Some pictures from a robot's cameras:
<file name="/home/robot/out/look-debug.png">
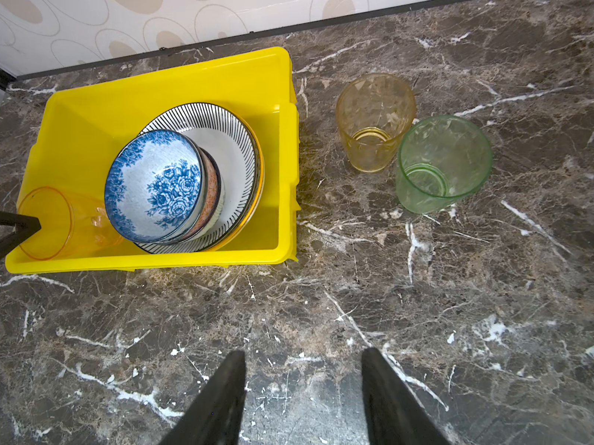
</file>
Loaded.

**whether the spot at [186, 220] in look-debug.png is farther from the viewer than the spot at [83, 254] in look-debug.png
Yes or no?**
No.

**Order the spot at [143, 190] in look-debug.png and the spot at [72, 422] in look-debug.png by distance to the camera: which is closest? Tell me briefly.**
The spot at [143, 190] in look-debug.png, by the look of it.

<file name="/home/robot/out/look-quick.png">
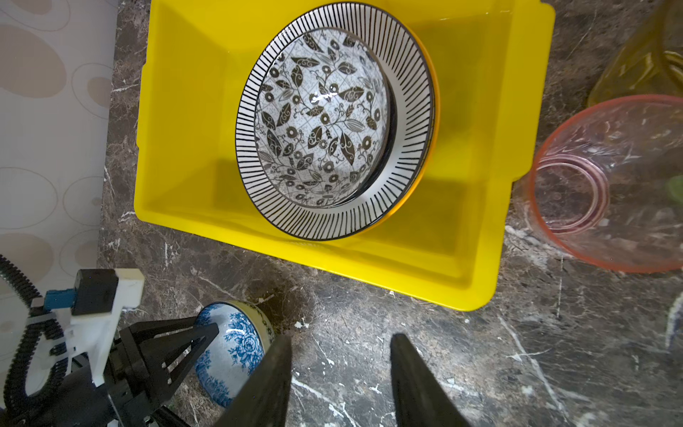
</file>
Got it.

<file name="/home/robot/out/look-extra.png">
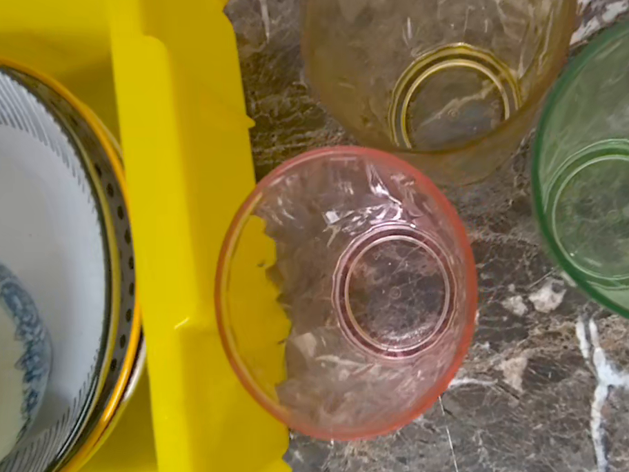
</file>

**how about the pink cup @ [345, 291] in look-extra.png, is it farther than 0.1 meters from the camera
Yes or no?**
Yes.

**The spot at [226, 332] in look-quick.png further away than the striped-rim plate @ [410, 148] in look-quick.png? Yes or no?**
Yes.

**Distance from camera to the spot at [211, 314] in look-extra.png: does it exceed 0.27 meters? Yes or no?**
No.

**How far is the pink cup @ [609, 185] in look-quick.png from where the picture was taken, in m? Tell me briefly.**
0.191 meters from the camera.

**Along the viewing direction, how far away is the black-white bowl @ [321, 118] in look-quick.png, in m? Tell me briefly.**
It's about 0.220 meters away.

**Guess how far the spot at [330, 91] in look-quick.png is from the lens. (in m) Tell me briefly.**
Roughly 0.209 meters from the viewpoint.

